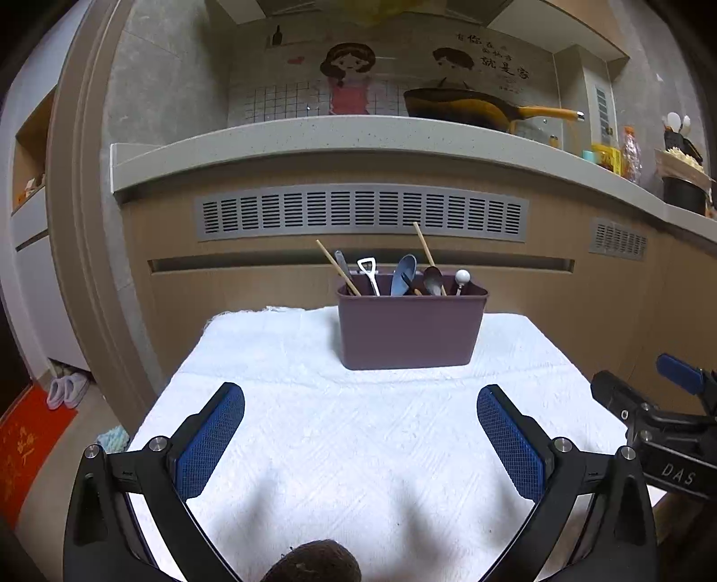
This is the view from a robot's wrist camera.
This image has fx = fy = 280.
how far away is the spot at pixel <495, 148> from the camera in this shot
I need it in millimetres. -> 348 millimetres
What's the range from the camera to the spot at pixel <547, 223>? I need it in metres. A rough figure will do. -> 0.42 metres
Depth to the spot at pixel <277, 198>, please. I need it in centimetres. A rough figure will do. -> 40 centimetres
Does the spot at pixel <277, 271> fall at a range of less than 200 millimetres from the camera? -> no
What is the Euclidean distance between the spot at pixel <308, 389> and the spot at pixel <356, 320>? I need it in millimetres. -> 100 millimetres
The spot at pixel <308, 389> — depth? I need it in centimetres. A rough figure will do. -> 31 centimetres
